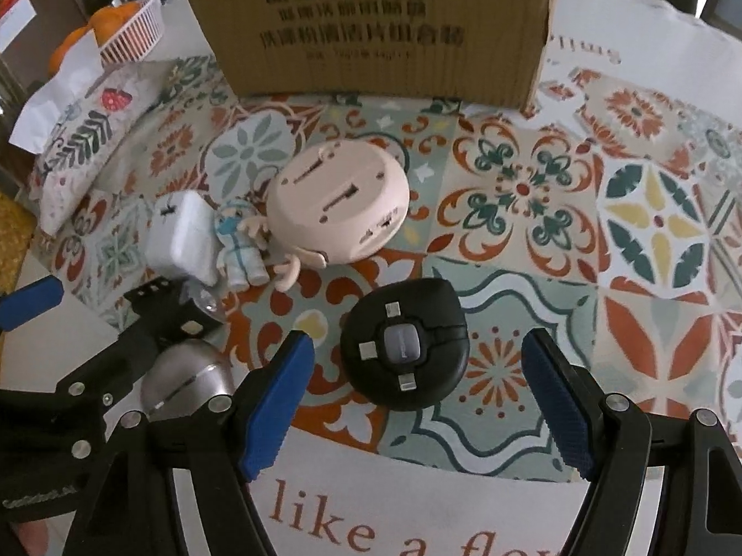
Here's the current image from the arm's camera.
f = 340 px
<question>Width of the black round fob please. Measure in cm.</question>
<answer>5.2 centimetres</answer>
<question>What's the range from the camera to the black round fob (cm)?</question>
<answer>12.9 centimetres</answer>
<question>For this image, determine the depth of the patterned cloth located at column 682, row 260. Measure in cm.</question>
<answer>15.9 centimetres</answer>
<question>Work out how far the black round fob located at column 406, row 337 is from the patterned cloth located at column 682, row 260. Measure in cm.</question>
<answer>16.9 centimetres</answer>
